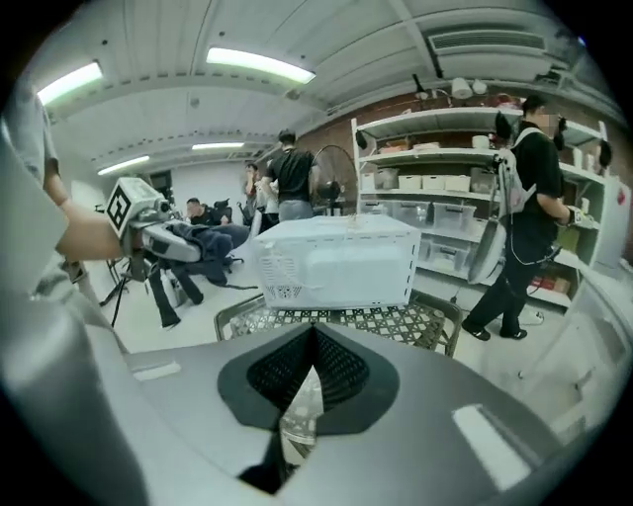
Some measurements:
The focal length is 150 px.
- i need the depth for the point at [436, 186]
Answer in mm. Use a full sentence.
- The point at [436, 186] appears at a camera distance of 1188 mm.
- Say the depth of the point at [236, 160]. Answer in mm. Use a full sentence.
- Measured from the camera, the point at [236, 160] is 4116 mm away.
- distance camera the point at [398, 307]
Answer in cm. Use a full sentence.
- The point at [398, 307] lies at roughly 42.6 cm from the camera.
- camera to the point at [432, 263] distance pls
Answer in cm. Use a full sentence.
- The point at [432, 263] is at a depth of 146.0 cm.
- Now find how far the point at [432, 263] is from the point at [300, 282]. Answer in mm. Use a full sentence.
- distance from the point at [300, 282] to the point at [432, 263] is roughly 1765 mm
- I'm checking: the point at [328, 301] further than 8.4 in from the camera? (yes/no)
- yes
